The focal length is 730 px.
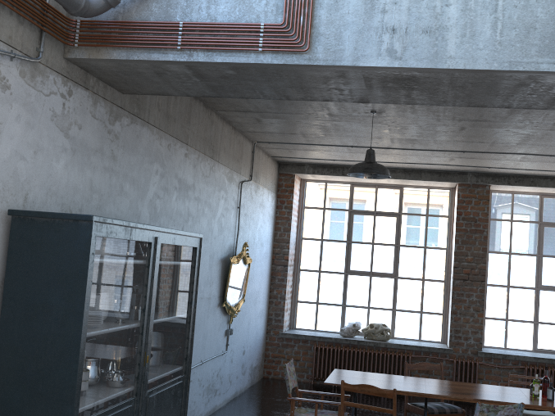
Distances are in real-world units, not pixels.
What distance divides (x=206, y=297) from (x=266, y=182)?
11.8 ft

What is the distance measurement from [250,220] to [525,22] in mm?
7157

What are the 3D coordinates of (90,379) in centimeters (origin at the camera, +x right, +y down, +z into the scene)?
(-119, 109, 466)

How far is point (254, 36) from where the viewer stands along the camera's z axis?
4920mm

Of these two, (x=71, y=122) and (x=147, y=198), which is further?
(x=147, y=198)

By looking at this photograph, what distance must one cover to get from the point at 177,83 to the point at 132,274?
61.0 inches

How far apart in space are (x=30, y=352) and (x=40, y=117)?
157 cm

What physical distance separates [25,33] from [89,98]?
1018 millimetres

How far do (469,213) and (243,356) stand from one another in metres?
4.66

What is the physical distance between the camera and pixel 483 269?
41.2 ft

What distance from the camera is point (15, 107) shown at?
461 centimetres

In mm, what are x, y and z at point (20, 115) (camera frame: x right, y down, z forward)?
(-1652, -593, 4673)

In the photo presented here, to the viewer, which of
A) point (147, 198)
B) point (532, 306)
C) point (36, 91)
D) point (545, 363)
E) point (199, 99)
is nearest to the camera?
point (36, 91)

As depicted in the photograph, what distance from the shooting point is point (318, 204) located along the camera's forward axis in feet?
45.8

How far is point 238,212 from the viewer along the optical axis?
10.5 m

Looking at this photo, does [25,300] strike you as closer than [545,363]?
Yes

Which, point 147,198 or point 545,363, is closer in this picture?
point 147,198

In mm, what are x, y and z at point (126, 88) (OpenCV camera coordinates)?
(-1250, -989, 6019)

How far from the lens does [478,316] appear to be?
12507 mm

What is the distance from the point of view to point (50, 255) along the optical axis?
4.48 metres

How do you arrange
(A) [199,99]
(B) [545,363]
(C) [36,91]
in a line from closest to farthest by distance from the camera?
(C) [36,91]
(A) [199,99]
(B) [545,363]

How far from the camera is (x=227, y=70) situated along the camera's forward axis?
5169 millimetres

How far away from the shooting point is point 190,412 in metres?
8.84
